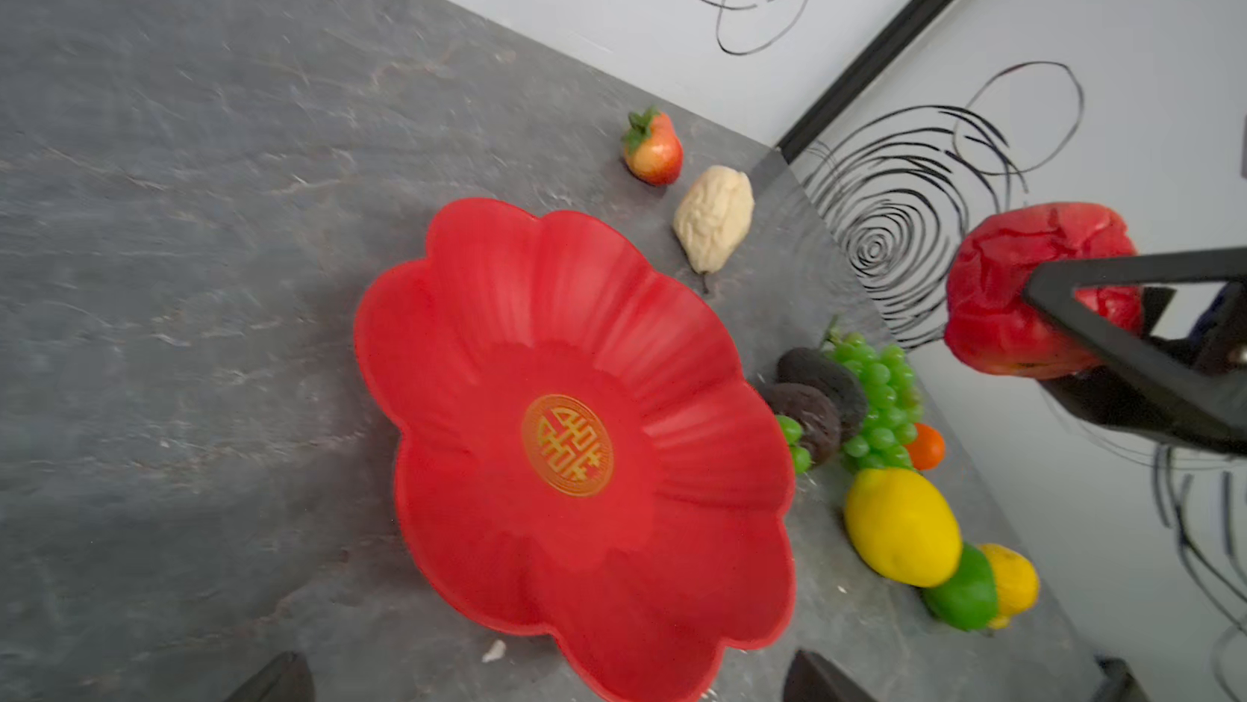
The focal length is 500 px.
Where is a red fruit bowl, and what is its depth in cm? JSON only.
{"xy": [598, 469], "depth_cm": 29.2}
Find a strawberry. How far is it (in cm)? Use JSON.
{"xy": [653, 148], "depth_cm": 46.4}
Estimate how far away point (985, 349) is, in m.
0.230
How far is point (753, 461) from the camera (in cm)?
30.9
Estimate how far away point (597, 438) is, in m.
0.304
